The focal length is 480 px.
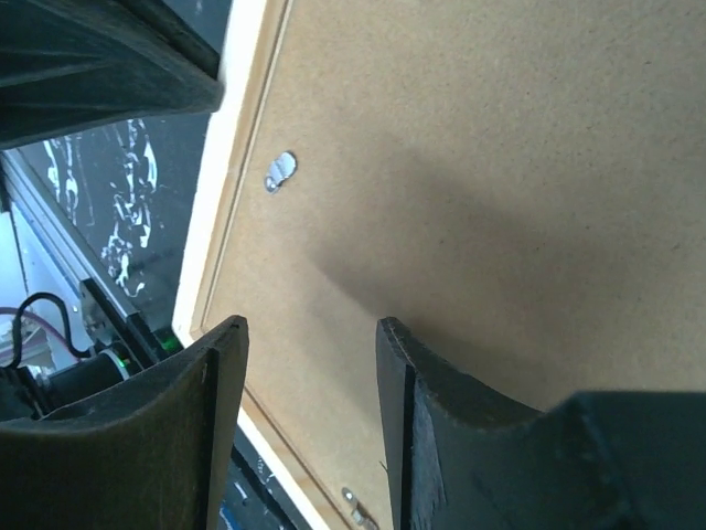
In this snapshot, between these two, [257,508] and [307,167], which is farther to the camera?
[257,508]

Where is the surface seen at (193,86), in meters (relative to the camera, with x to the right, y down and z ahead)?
(-0.051, -0.057, 0.152)

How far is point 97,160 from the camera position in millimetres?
311

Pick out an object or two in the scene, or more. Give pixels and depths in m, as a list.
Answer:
- back panel (549, 166): 0.110 m

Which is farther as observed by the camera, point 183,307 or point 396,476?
point 183,307

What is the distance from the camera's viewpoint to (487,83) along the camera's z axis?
4.44 inches

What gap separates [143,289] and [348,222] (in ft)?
0.741

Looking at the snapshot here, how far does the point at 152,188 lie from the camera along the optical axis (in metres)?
0.268

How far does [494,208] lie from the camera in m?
0.121

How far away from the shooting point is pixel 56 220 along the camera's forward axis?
430 mm

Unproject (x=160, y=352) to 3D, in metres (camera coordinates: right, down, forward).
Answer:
(-0.140, 0.064, 0.342)

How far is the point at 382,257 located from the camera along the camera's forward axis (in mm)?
152

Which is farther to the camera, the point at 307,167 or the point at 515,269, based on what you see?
the point at 307,167

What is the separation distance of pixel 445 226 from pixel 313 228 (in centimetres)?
5.3

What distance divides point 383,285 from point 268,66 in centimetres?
8.1

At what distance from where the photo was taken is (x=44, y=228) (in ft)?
1.528

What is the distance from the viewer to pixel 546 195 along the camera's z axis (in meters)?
0.112

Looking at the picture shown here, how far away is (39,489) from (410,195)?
0.366ft
